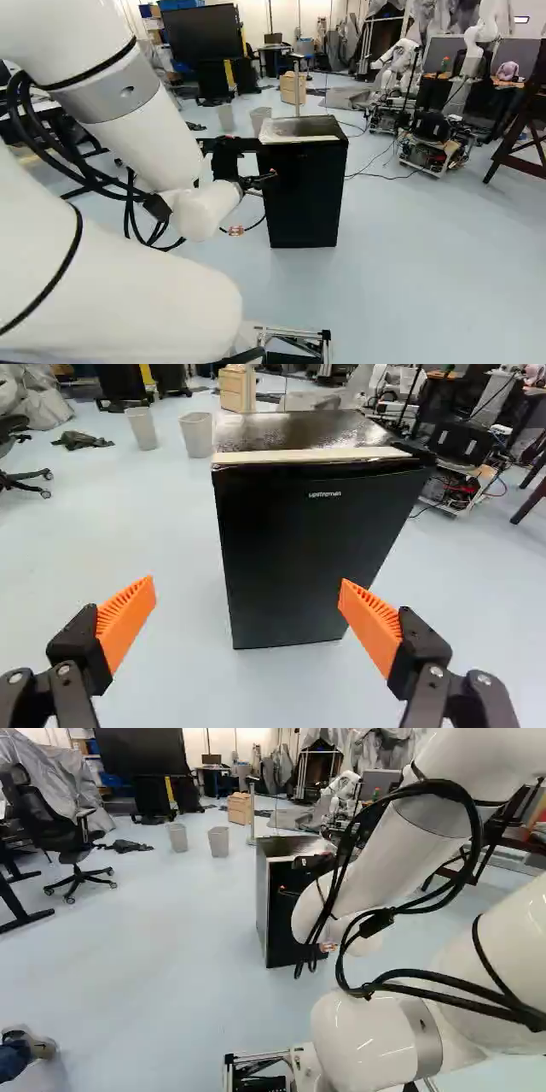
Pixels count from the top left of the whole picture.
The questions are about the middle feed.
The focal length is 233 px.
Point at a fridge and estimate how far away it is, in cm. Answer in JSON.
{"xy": [307, 551], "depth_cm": 61.0}
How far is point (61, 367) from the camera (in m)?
4.994
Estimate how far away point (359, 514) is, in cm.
54.2
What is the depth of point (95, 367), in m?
3.690
